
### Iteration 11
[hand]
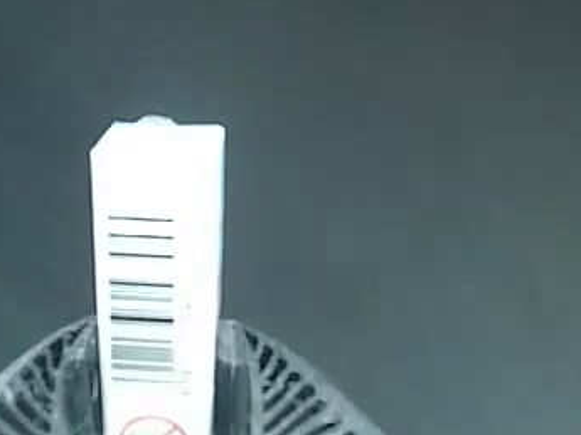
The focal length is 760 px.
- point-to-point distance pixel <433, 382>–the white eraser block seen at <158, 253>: 241 millimetres
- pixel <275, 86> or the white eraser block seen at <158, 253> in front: The white eraser block seen at <158, 253>
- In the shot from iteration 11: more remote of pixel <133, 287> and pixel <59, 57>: Pixel <59, 57>

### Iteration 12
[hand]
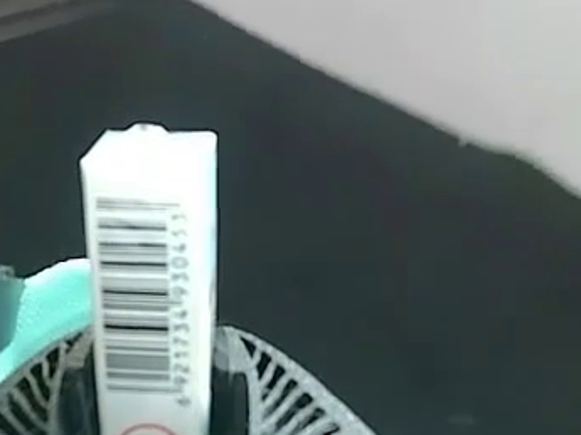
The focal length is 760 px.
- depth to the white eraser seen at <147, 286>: 108 millimetres
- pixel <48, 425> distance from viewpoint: 102 millimetres
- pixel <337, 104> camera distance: 594 millimetres
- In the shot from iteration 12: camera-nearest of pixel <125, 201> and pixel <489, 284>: Pixel <125, 201>

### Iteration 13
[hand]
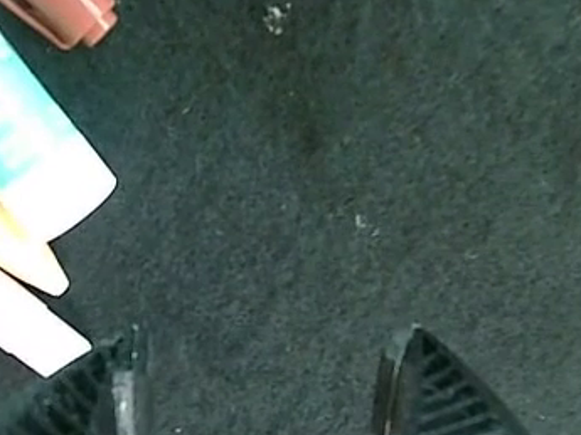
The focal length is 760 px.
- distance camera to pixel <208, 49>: 174 millimetres
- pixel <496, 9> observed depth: 189 millimetres
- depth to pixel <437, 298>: 204 millimetres
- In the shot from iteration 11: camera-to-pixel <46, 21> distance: 366 millimetres
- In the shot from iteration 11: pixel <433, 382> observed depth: 331 millimetres
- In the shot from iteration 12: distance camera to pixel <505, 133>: 644 millimetres
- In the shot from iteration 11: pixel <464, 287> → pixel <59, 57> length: 216 millimetres
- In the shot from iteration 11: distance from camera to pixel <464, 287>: 351 millimetres
